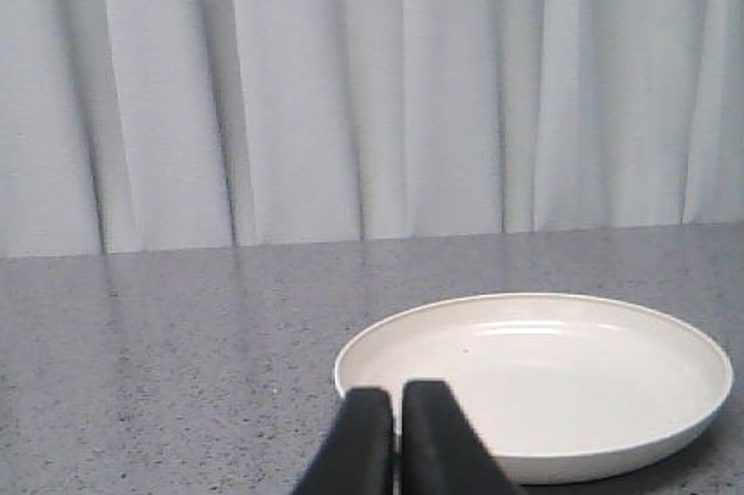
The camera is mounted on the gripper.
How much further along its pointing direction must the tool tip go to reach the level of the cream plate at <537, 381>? 29.4 centimetres
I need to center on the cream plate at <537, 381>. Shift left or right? Right
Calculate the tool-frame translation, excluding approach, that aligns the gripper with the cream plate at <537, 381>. 8.5 centimetres right, 17.8 centimetres down
